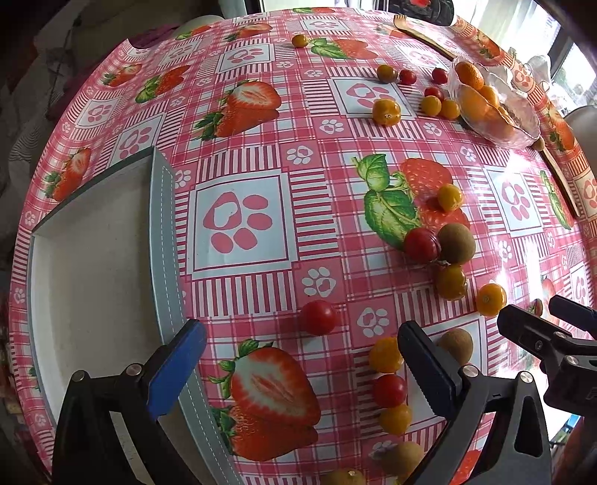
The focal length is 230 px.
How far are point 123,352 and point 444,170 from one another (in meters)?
0.285

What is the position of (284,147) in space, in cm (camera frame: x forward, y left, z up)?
(16.1, 1.2, 8.2)

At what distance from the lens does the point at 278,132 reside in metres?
0.165

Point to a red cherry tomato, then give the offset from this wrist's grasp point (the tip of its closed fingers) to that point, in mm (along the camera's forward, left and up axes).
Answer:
(318, 317), offset (-15, -9, 2)

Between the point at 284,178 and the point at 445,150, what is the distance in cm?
14.2

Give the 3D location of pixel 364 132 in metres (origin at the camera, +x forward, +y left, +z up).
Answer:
(0.162, -0.051, 0.098)

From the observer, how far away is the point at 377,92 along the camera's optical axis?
6.96 inches

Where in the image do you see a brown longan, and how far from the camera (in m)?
(456, 341), 0.104 m

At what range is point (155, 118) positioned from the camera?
0.612 feet

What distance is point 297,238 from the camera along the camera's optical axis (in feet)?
0.465

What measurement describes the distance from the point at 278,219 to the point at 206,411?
0.130 m

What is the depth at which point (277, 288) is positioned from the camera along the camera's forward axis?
0.442 feet

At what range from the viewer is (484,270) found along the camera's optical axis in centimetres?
12.9

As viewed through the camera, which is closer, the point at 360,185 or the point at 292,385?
the point at 292,385

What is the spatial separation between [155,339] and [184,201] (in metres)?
0.102

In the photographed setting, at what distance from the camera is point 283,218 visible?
0.146m

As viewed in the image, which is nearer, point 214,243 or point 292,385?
point 292,385

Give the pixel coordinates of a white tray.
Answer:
(86, 284)

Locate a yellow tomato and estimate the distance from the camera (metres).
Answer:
[385,354], 0.111 metres

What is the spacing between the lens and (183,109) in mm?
184

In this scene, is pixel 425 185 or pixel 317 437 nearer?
pixel 317 437
